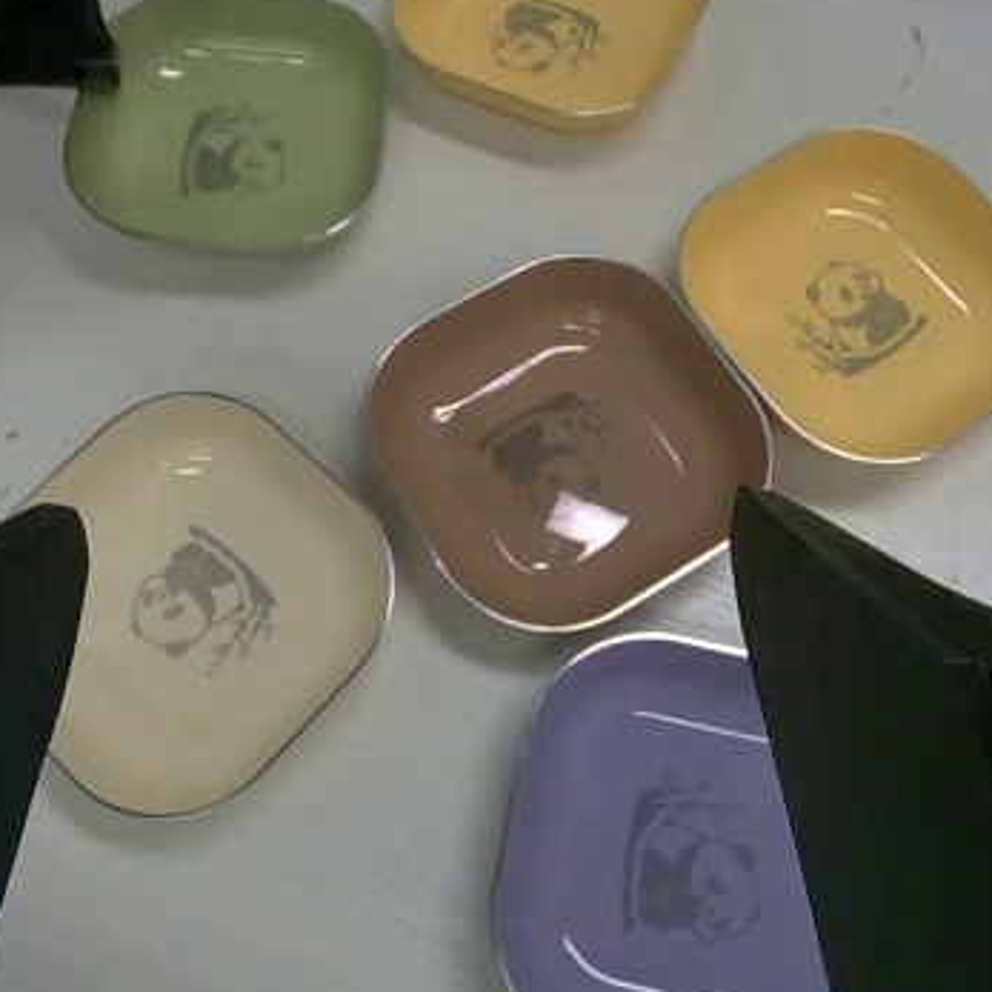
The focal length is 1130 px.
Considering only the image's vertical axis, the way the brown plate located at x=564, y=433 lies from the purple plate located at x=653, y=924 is up.
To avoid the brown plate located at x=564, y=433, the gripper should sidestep left.
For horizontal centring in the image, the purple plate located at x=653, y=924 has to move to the left.
